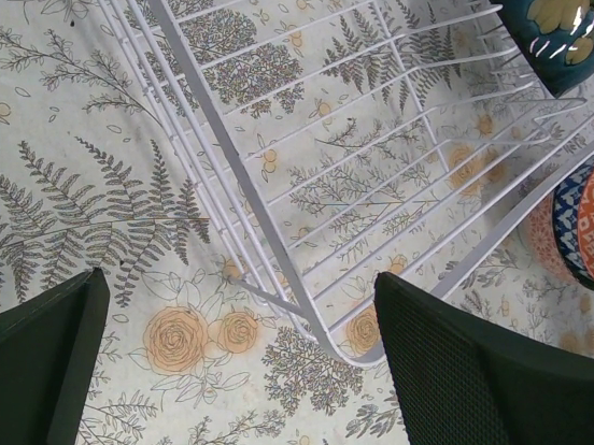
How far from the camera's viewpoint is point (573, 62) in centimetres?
34.0

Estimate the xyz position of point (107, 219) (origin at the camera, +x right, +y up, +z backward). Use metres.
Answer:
(-0.108, 0.002, -0.252)

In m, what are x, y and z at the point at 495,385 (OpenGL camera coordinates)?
(0.033, -0.027, -0.082)

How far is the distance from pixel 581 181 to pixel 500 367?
36.1 centimetres

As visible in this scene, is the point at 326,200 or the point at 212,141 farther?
the point at 326,200

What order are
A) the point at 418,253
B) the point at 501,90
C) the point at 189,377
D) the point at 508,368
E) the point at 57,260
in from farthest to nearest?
1. the point at 501,90
2. the point at 418,253
3. the point at 189,377
4. the point at 57,260
5. the point at 508,368

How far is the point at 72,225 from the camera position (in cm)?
24.1

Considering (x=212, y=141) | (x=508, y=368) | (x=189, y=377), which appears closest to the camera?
(x=508, y=368)

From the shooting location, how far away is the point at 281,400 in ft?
0.998

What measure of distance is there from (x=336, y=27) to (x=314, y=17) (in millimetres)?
20

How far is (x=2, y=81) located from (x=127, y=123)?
0.068 meters

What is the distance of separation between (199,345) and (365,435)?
14.8 centimetres

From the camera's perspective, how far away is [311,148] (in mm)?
334

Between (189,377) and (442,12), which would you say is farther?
(442,12)

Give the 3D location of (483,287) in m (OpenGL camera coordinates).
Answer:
(0.161, -0.057, -0.423)

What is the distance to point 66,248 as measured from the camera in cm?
23.8

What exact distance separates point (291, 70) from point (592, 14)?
202 mm

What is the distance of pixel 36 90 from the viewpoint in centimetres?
23.6

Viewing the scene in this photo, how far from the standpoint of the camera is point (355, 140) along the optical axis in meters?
0.358

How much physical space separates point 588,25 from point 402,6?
0.443ft

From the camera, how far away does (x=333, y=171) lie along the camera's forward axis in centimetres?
34.3

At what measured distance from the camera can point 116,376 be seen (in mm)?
248
